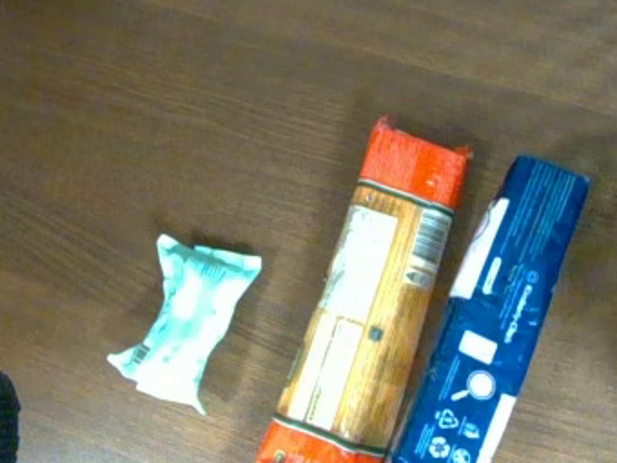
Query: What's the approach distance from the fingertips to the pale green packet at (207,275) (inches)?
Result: 12.0 inches
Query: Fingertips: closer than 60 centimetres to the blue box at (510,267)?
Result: yes
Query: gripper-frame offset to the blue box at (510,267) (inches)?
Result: 4.3 inches right / 5.6 inches down / 10.2 inches forward
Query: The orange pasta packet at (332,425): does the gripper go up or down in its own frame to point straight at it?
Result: down
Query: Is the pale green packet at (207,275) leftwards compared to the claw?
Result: yes
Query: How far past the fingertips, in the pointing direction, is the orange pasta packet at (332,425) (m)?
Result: 0.223 metres
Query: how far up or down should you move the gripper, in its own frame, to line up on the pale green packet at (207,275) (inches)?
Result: 7.1 inches down
